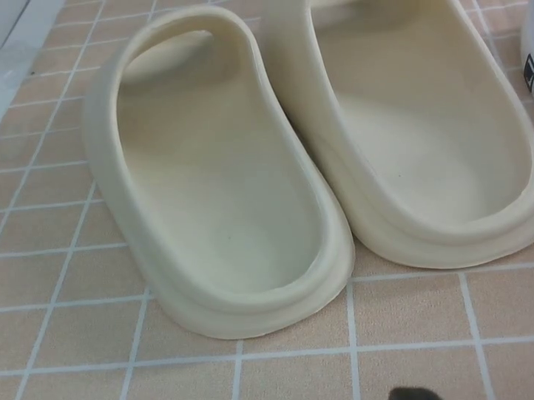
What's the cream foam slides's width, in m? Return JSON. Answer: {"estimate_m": 0.104}
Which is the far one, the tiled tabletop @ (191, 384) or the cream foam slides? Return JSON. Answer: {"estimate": "cream foam slides"}
